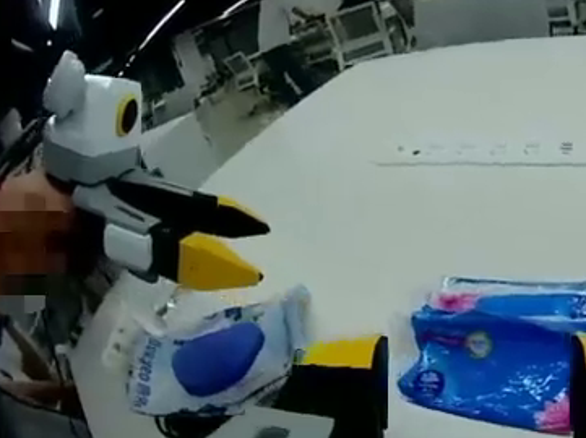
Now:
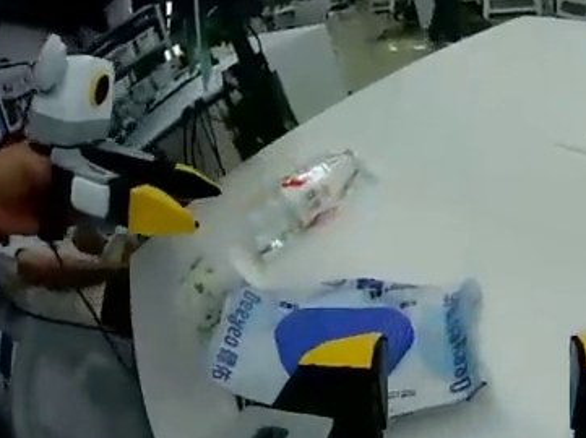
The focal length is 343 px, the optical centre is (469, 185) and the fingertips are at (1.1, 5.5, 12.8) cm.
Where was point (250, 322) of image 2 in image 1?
[156, 360]
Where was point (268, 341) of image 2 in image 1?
[169, 371]
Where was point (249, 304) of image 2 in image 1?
[153, 348]
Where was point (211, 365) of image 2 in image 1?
[134, 398]
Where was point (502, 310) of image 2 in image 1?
[327, 305]
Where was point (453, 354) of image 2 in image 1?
[288, 346]
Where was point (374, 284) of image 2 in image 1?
[236, 310]
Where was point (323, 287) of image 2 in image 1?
[202, 322]
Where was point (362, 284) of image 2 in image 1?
[228, 313]
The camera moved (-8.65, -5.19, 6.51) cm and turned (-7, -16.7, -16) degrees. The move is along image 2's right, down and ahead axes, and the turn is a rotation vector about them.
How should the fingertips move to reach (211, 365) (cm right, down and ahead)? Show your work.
Match in image 1: (134, 398)
Lens distortion: significant, but it mostly cancels in the depth
With the camera's turn undone = (134, 398) rotated by (7, 16.7, 16) degrees = (271, 246)
Disparity in y = 246 - 365 = -119 px
Pixels from centre = 246 - 185 = 61 px
Depth = (focal length * move down - pixels from centre * move ahead) / disparity = (343 * (-5.19) - 61 * 6.51) / (-119) = (-1780.17 - 397.11) / (-119) = -2177.28 / (-119) = 18.3 cm
Right of the camera ≈ -20.3 cm
Down from the camera ≈ 14.2 cm
From the fingertips = (right, down, depth) - fingertips = (-20.3, 14.2, 18.3) - (1.1, 5.5, 12.8) = (-21.4, 8.7, 5.5) cm
If I closed now, would that point be between the fingertips? no
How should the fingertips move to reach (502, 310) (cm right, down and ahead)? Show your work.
Match in image 1: (327, 305)
Lens distortion: too large to triangulate
Depth by eye ≈ 24.7 cm
Right of the camera ≈ 2.5 cm
Down from the camera ≈ 9.5 cm
From the fingertips = (right, down, depth) - fingertips = (2.5, 9.5, 24.7) - (1.1, 5.5, 12.8) = (1.4, 4.0, 11.9) cm
If I closed now, would that point be between the fingertips? no
